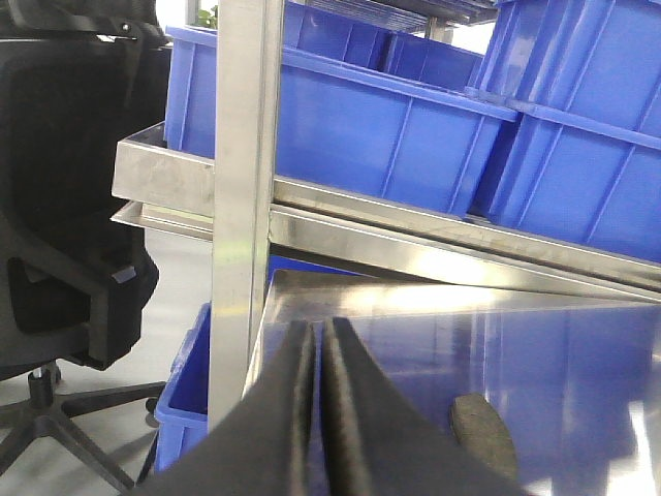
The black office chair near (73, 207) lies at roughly 85 cm from the camera.
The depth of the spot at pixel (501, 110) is 67 cm.
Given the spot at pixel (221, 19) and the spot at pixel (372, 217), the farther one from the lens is the spot at pixel (372, 217).
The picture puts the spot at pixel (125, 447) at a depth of 137 cm.
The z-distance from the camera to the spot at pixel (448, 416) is 39 cm.
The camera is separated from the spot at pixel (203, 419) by 77 cm.
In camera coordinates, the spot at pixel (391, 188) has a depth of 72 cm.
